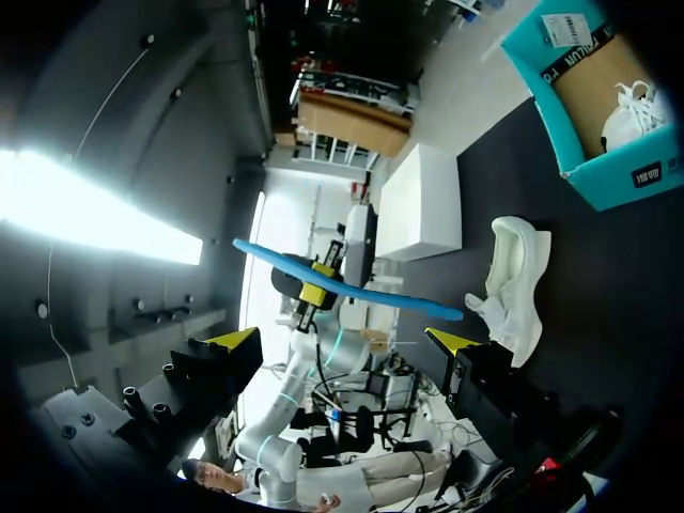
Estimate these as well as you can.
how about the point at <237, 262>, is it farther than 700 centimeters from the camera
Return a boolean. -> False
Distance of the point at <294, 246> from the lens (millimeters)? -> 5090 millimeters.
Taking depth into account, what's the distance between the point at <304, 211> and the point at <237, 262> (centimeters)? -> 195.9 centimeters.
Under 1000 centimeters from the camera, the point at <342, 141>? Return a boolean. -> True
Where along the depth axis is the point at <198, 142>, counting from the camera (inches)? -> 116.6 inches.
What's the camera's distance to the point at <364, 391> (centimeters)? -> 192.4 centimeters.
